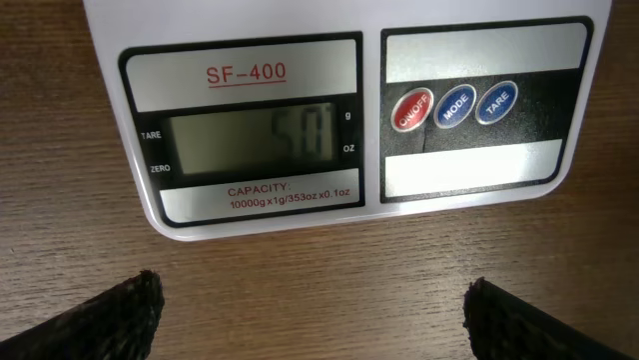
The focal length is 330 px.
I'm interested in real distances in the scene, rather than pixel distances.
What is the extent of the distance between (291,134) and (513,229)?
109mm

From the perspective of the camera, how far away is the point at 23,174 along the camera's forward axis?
0.369 ft

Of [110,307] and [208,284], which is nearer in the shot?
[110,307]

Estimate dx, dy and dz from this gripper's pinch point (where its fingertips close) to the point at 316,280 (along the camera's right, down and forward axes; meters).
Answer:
(-0.001, 0.008, 0.041)

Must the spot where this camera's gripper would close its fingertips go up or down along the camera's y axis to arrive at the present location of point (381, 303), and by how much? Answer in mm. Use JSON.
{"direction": "down", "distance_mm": 21}

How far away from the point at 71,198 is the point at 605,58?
0.211 metres

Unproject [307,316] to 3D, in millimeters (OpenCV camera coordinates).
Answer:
(-6, 59, 140)

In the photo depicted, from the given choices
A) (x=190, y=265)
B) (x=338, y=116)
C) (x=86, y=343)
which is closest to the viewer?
(x=86, y=343)

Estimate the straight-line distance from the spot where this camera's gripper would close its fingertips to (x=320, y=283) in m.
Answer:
0.043

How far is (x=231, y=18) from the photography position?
0.087 metres

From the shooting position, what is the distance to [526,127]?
0.364 feet

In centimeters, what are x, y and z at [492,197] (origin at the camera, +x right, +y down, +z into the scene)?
(6.4, 0.6, 12.0)

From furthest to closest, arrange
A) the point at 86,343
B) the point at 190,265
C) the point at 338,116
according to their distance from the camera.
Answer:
the point at 190,265 > the point at 338,116 > the point at 86,343

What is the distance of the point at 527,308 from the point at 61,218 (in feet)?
0.492

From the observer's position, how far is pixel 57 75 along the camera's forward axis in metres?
0.106

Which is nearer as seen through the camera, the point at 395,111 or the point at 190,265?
the point at 395,111

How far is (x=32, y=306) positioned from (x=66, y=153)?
0.208ft

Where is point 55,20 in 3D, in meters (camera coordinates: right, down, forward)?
(-0.084, -0.051, 0.102)

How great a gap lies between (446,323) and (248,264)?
0.315 ft

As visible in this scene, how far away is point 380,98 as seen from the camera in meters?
0.101

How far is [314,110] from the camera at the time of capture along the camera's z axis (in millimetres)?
100

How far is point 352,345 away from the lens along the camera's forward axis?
0.482 ft

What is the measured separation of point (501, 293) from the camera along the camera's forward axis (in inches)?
3.22

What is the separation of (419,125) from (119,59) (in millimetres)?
90

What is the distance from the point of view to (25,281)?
12.2 centimetres

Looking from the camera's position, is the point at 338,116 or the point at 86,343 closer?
the point at 86,343

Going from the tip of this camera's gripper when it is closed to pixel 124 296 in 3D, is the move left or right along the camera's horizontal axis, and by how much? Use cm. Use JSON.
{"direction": "left", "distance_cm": 4.7}
